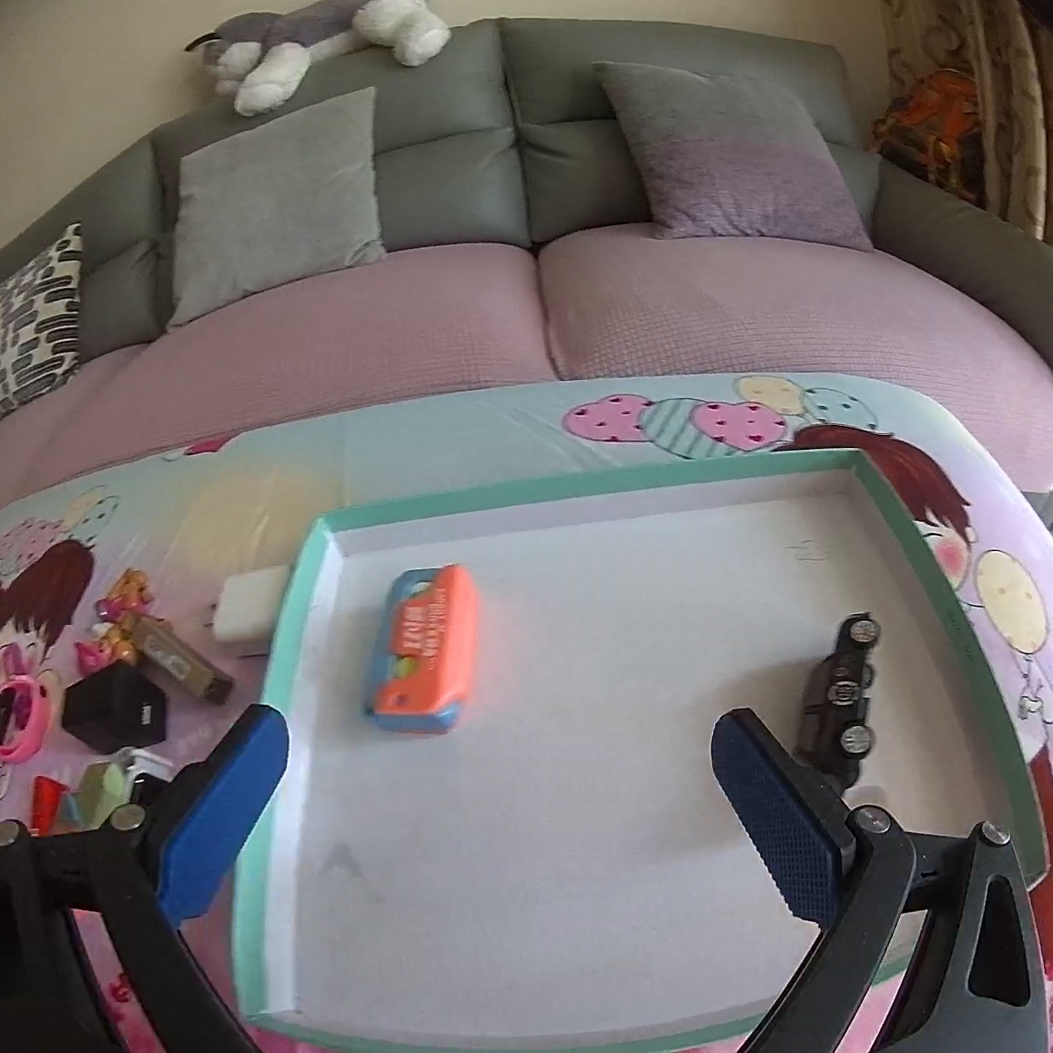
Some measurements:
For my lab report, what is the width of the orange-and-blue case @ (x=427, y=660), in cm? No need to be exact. About 4 cm
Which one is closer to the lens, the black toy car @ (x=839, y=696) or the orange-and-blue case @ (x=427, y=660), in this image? The black toy car
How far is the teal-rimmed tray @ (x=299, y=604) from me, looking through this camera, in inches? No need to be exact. About 9 in
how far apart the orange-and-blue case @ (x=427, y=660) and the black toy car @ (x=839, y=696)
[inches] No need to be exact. About 6 in
